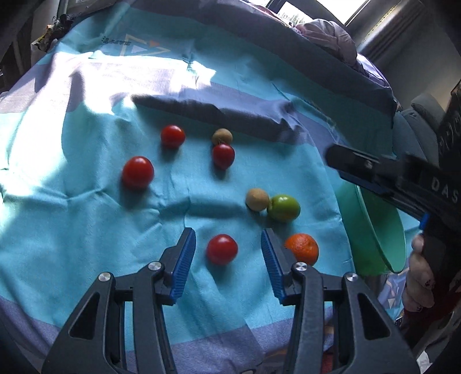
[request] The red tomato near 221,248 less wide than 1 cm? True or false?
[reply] false
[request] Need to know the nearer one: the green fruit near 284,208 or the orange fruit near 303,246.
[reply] the orange fruit
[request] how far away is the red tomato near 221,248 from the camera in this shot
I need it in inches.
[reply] ~5.6 in
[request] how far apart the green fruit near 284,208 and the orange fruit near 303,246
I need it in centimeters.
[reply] ~4.7 cm
